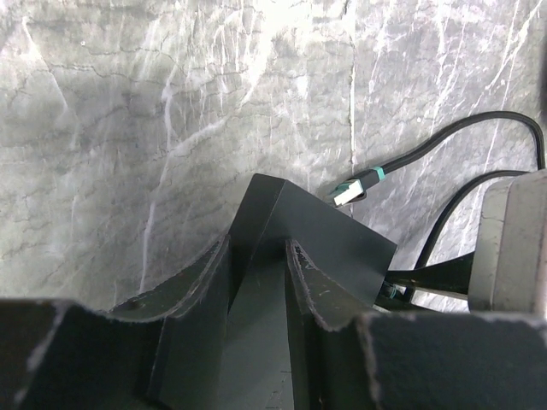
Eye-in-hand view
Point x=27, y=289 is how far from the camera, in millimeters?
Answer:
118mm
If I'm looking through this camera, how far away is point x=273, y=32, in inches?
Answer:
6.1in
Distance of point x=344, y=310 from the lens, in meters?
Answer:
0.073m
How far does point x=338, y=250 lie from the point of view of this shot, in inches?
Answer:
6.7in
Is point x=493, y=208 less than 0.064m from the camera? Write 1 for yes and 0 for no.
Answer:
0
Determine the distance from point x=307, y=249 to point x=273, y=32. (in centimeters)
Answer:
10.2cm
